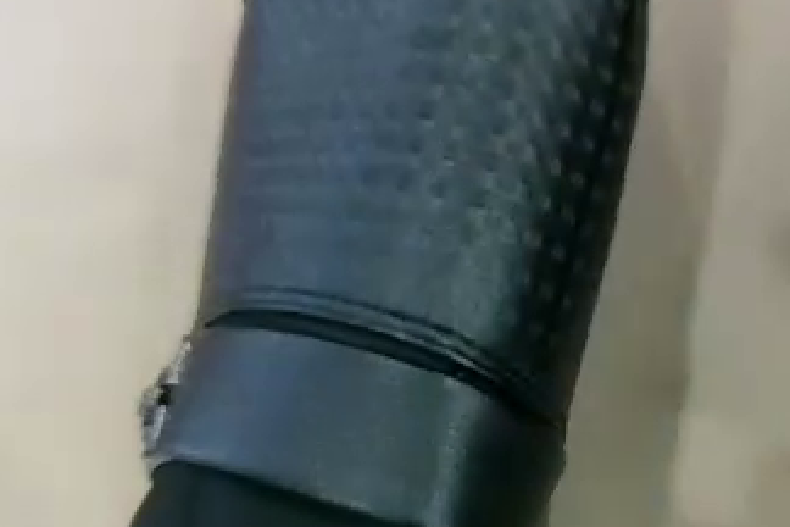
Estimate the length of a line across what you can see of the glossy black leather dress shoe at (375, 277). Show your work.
Actual span ≈ 6.0 cm
Edge pixels: (210, 242), (589, 323)
Span in pixels = √((589 - 210)² + (323 - 242)²) = 388 px
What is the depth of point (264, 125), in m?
0.129
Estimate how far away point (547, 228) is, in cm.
12.3
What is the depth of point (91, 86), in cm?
27.1
